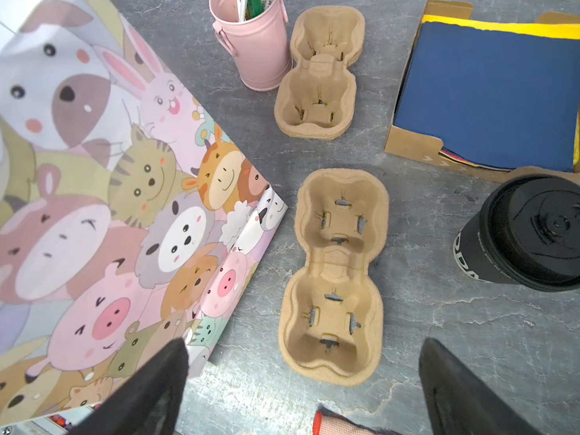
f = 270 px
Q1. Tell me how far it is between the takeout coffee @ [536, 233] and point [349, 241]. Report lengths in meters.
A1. ~0.183 m

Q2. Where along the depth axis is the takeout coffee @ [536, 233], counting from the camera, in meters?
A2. ~0.195 m

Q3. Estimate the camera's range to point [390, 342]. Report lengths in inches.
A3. ~12.0 in

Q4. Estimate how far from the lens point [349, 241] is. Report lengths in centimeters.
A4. ~34.0 cm

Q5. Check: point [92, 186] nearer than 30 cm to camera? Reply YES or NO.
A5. YES

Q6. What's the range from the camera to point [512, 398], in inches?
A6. ~10.6 in

